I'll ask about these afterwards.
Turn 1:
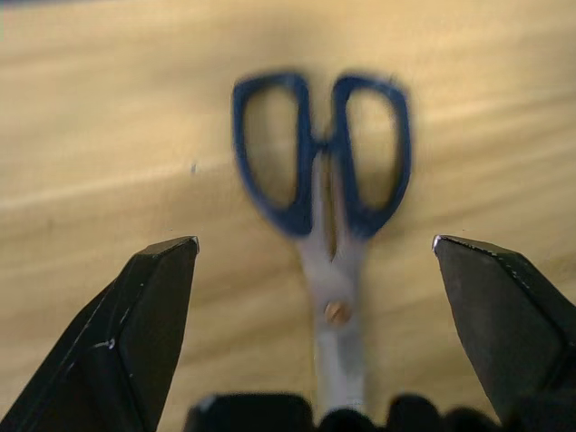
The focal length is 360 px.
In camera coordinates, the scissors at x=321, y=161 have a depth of 161 millimeters.
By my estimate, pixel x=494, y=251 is 82 millimeters from the camera.
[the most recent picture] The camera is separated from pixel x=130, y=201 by 152 millimeters.
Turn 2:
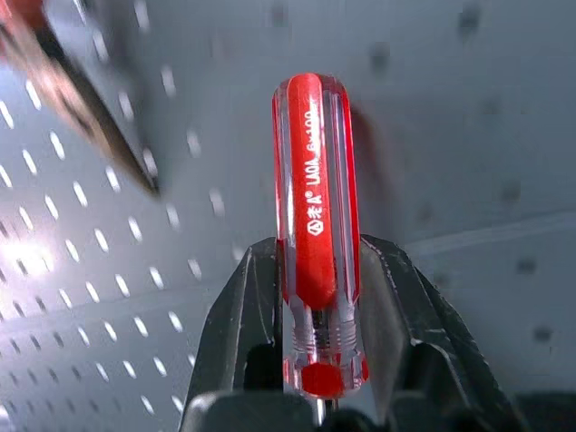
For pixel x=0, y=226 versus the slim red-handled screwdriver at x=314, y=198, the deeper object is pixel x=0, y=226.
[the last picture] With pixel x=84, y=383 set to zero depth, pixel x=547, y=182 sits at -119 millimeters.
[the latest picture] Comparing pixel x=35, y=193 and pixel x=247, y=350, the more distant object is pixel x=35, y=193.
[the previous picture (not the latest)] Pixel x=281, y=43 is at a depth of 174 millimeters.
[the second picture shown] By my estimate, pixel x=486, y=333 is 122 millimeters from the camera.
